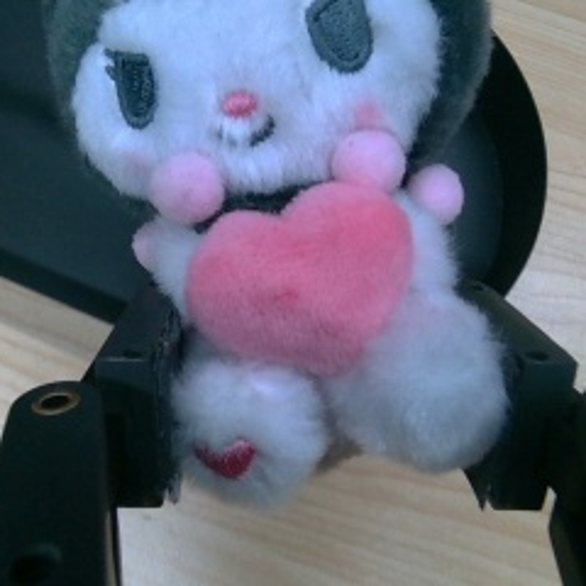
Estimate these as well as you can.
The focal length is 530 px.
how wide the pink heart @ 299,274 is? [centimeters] I'd estimate 2.8 cm.
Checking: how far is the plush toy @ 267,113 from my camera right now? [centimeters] Roughly 7.6 cm from the viewpoint.
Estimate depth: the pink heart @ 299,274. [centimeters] 7.0 cm, roughly.
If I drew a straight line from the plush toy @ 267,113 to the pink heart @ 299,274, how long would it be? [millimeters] approx 24 mm
